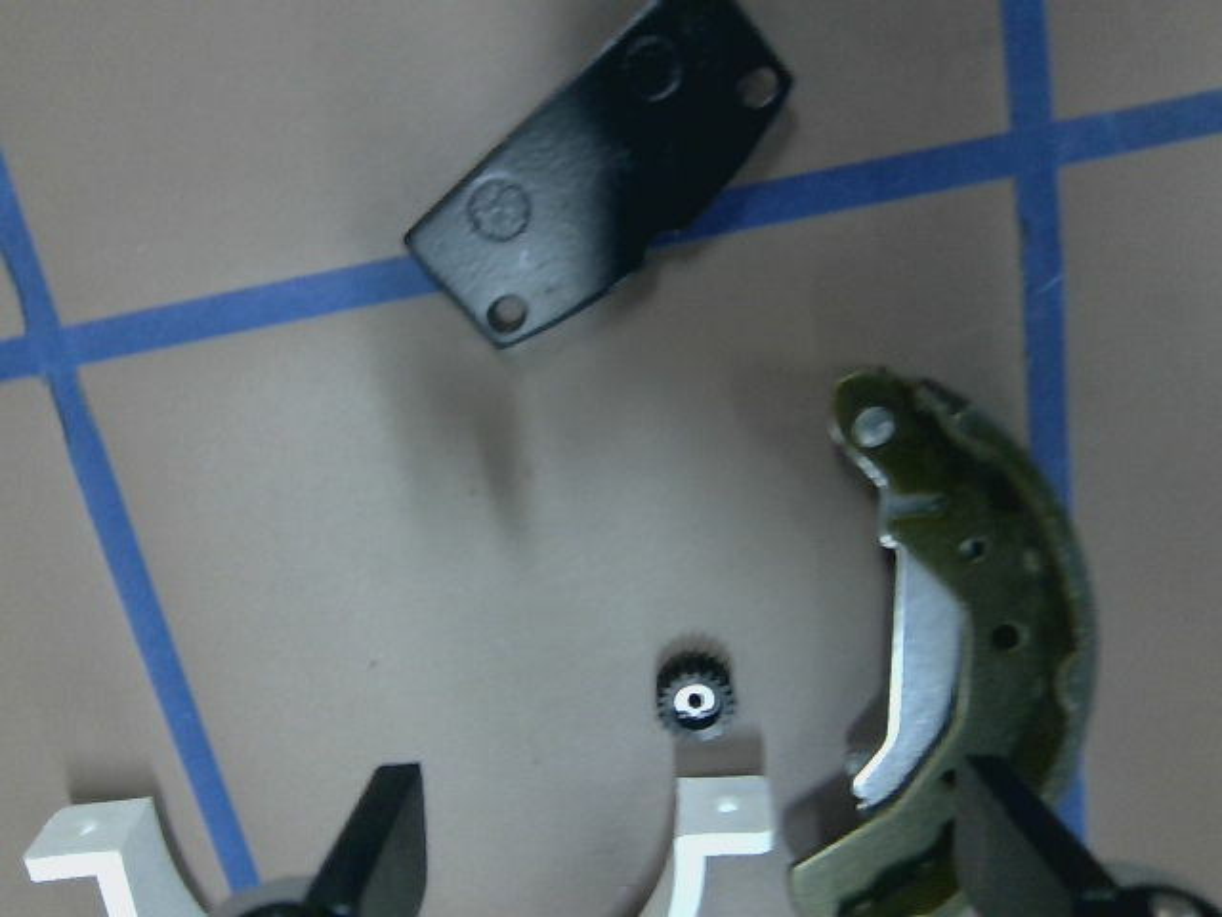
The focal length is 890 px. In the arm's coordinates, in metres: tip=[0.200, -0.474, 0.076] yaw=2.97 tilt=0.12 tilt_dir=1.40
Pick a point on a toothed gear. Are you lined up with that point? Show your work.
Toothed gear: at (694, 682)
Spot straight below the gripper: (664, 612)
Offset right in the image ~ 0.008 m
Offset up in the image ~ -0.018 m
Image right, in the arm's axes = (cos(yaw), sin(yaw)) = (cos(2.97), sin(2.97)) = (-0.985, 0.171)
Image up, in the arm's axes = (-sin(yaw), cos(yaw)) = (-0.171, -0.985)
Move = offset right * image right + offset up * image up = 0.008 * (-0.985, 0.171) + (-0.018) * (-0.171, -0.985) = (-0.005, 0.019) m
Target = tip + move = (0.200, -0.474) + (-0.005, 0.019) = (0.195, -0.455) m
Distance to move = sqrt((-0.005)**2 + 0.019**2) = 0.01965 m
Lined up (within 0.02 m)? 0.01965 < 0.02, so yes
